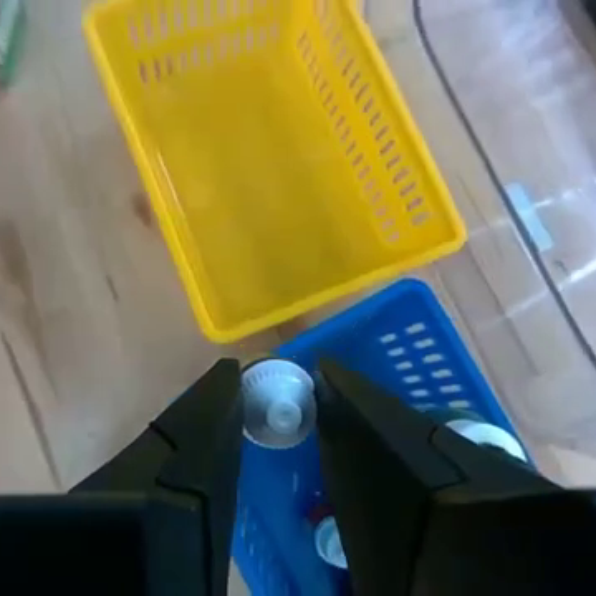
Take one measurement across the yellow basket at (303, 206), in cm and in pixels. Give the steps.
True size ≈ 11.0 cm
Opposite edges: (144, 181), (393, 82)
Apparent size = √((393 − 144)² + (181 − 82)²) = 268 px
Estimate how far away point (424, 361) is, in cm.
22.7
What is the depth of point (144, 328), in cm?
25.6
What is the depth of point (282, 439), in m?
0.100
